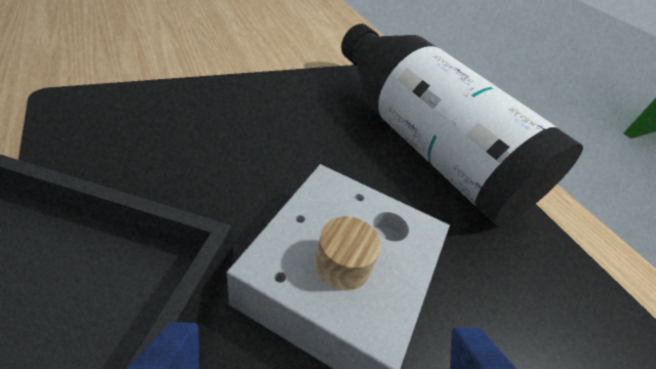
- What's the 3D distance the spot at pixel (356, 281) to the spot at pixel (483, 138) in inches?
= 4.3
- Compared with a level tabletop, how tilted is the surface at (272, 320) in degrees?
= 90
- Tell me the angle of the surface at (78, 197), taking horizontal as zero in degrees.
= 90
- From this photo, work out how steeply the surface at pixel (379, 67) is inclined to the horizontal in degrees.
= 63
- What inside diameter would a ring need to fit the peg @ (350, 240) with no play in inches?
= 0.9
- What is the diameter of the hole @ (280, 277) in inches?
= 0.2
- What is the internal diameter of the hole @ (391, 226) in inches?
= 0.7
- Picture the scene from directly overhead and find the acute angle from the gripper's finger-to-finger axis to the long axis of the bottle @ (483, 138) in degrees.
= 58
